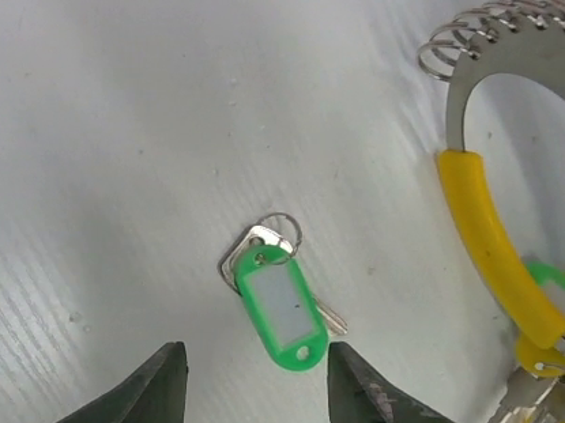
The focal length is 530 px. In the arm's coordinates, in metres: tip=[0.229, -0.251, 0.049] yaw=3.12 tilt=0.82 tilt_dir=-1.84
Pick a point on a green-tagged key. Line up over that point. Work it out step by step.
Green-tagged key: at (271, 282)
Going straight down, the gripper lands at: (228, 330)
Error right in the picture ≈ 0.015 m
Error up in the picture ≈ 0.016 m
Picture right, in the arm's axes = (cos(yaw), sin(yaw)) = (cos(3.12), sin(3.12)) = (-1.000, 0.022)
Picture up, in the arm's axes = (-sin(yaw), cos(yaw)) = (-0.022, -1.000)
Move = error right * picture right + error up * picture up = 0.015 * (-1.000, 0.022) + 0.016 * (-0.022, -1.000) = (-0.015, -0.016) m
Target = tip + move = (0.229, -0.251) + (-0.015, -0.016) = (0.214, -0.267) m
Distance to move = sqrt((-0.015)^2 + (-0.016)^2) = 0.022 m
Already lined up (within 0.02 m)? 0.022 >= 0.02, so no
